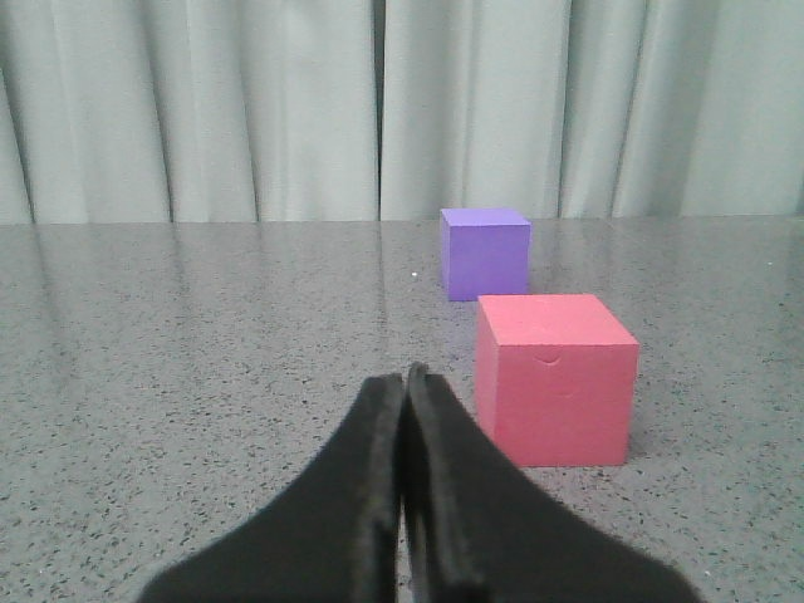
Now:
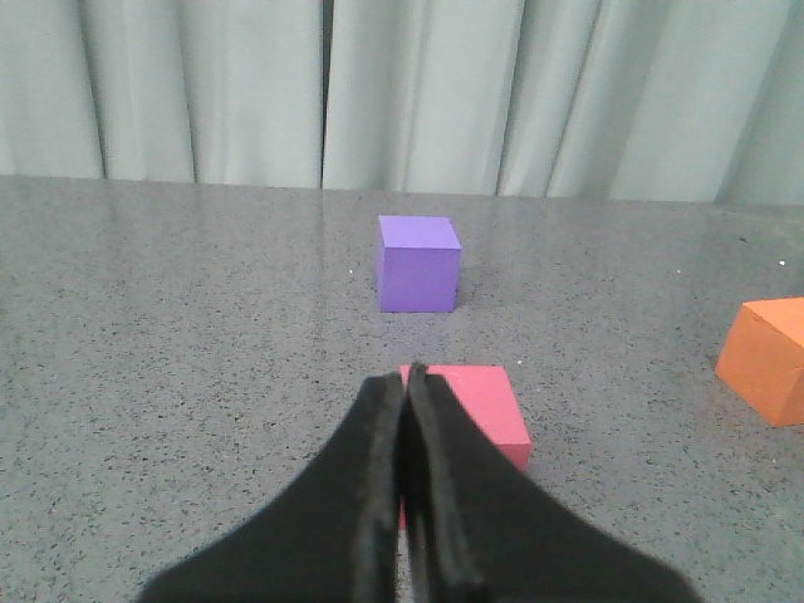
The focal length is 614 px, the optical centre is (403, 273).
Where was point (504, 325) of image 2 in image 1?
hidden
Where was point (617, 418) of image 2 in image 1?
[731, 376]
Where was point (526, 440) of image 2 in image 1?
[634, 345]
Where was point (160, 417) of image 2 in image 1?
[223, 384]
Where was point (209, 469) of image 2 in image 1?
[275, 423]
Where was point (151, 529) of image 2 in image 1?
[213, 472]
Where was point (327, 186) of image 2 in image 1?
[385, 218]
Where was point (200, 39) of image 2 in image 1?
[262, 82]
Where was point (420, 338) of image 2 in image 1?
hidden
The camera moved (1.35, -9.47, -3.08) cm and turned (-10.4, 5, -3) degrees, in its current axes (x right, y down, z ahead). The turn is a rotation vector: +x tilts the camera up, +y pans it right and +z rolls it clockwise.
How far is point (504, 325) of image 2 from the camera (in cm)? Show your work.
Same point in image 1: hidden, so can't triangulate
Estimated depth ≈ 49.5 cm
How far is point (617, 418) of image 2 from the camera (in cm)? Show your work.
Same point in image 1: (731, 376)
Lens distortion: small
Corrected for the turn = (731, 376) rotated by (10.4, -5, 3) degrees = (658, 276)
Parallax in y = 276 − 418 = -142 px
Pixels from centre = 276 − 273 = 3 px
Depth = (focal length × move down − pixels from centre × move ahead) ÷ parallax = (614 × (-9.47) − 3 × (-3.08)) ÷ (-142) = (-5814.58 − (-9.24)) ÷ (-142) = -5805.34 ÷ (-142) = 40.9 cm
